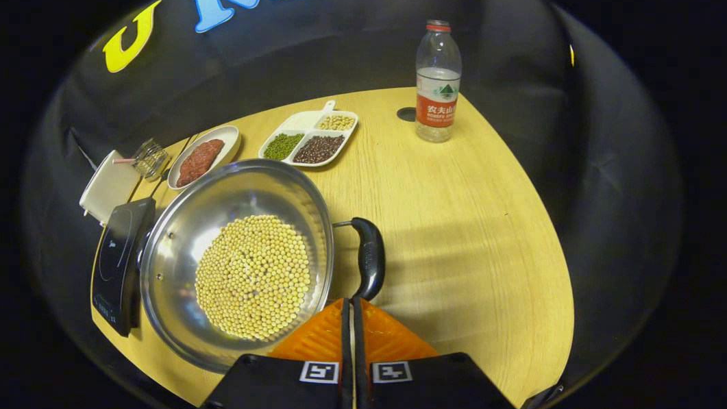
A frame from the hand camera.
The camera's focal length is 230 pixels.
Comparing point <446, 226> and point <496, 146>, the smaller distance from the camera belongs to point <446, 226>.
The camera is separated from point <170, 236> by 22.1 centimeters.
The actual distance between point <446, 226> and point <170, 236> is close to 37.1 centimeters.
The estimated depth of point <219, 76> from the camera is 39.6 centimeters.
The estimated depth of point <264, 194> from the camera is 26.1 centimeters.
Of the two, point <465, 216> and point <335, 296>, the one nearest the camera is point <335, 296>.
